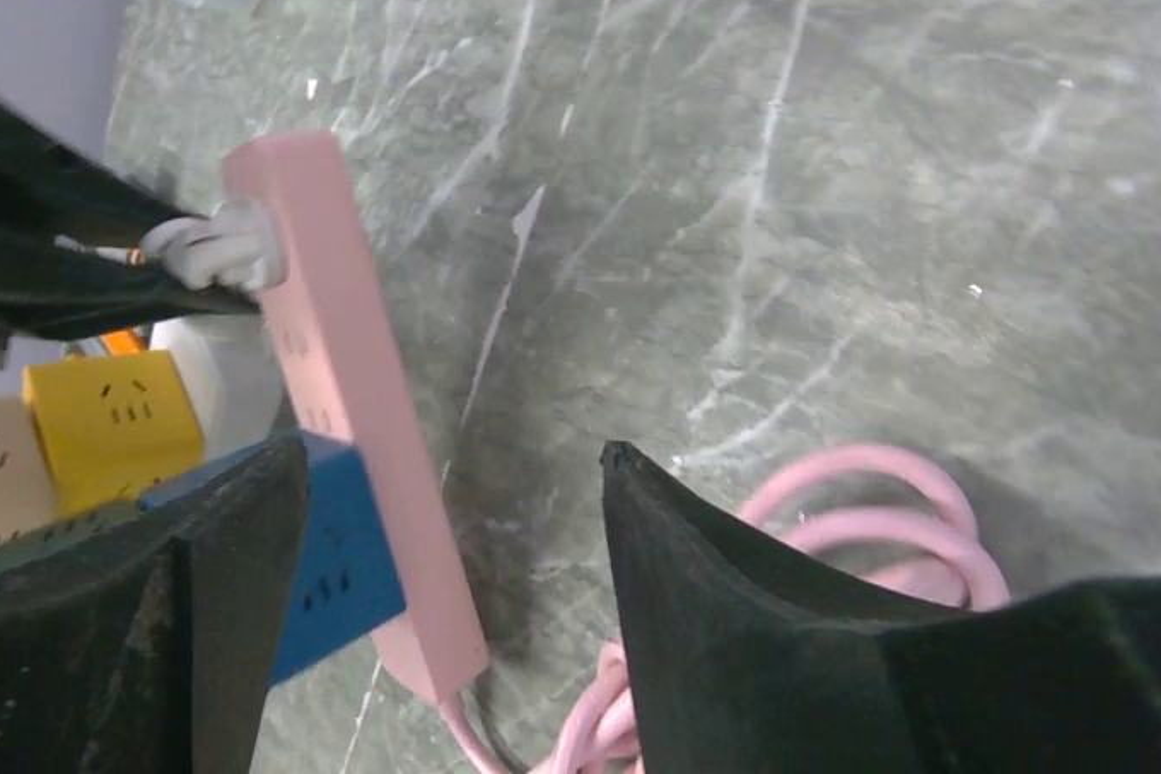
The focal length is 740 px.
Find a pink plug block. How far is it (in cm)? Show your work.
Location: (325, 308)
Opposite edges: (275, 137), (443, 697)
Apparent span = √((443 − 275)² + (697 − 137)²) = 585 px
Actual span ≈ 19.5 cm
Depth = focal length × actual span / apparent span = 740 × 19.5 / 585 = 24.7 cm
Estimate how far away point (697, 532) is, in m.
0.09
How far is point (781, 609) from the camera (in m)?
0.07
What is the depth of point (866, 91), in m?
0.19
